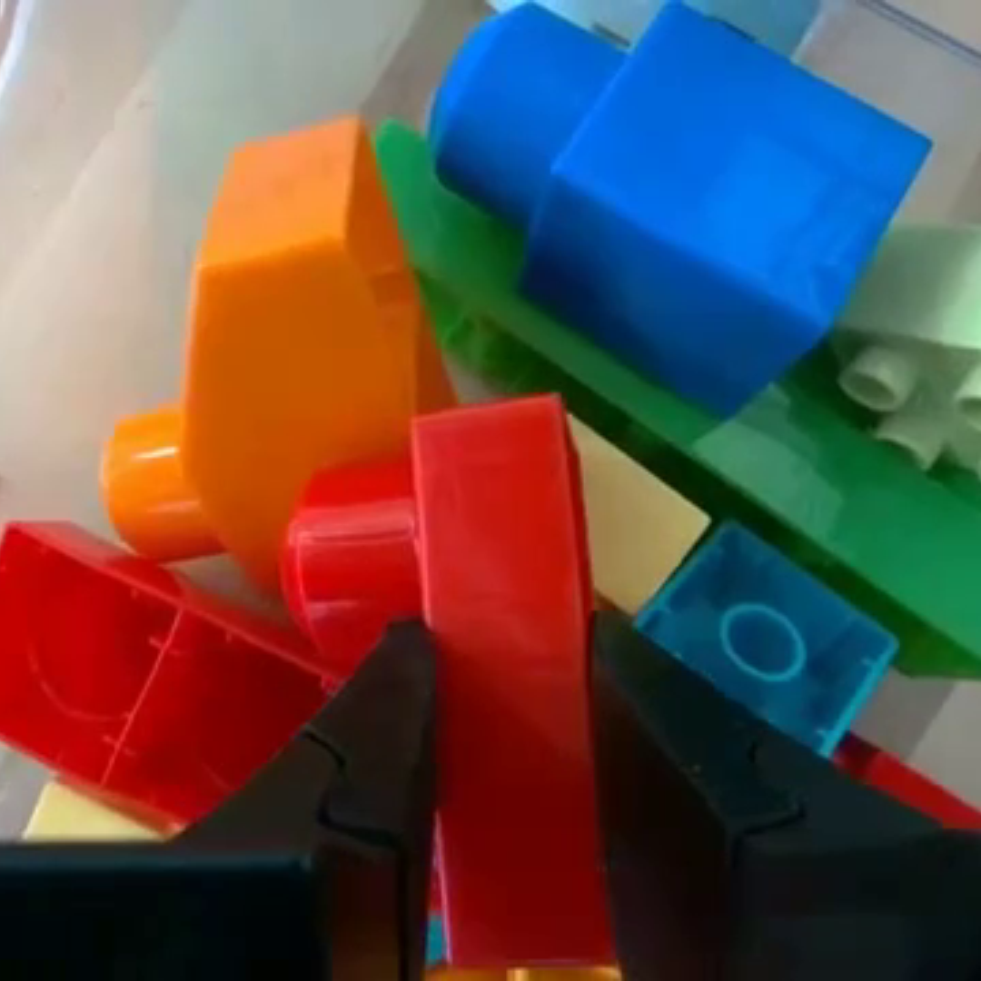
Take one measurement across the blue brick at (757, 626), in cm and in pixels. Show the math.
Real size: about 3.2 cm
Edge pixels: (678, 569), (862, 702)
Size in pixels = sqrt((862 - 678)^2 + (702 - 569)^2) = 227 px
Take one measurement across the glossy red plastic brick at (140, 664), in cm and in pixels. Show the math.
Real size: about 3.5 cm
Edge pixels: (82, 783), (182, 579)
Size in pixels = sqrt((182 - 82)^2 + (783 - 579)^2) = 227 px
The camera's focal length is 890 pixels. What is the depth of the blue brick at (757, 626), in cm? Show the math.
Distance from the camera = focal length * real size / size in pixels = 890 * 3.2 / 227 = 12.5 cm
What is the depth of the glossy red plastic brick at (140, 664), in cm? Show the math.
Distance from the camera = focal length * real size / size in pixels = 890 * 3.5 / 227 = 13.7 cm
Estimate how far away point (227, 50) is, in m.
0.18
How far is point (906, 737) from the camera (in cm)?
16.2
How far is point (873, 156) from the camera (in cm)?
10.3
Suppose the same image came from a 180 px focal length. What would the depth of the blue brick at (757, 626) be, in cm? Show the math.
Distance from the camera = focal length * real size / size in pixels = 180 * 3.2 / 227 = 2.5 cm
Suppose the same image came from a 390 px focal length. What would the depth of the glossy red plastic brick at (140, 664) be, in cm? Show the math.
Distance from the camera = focal length * real size / size in pixels = 390 * 3.5 / 227 = 6.0 cm
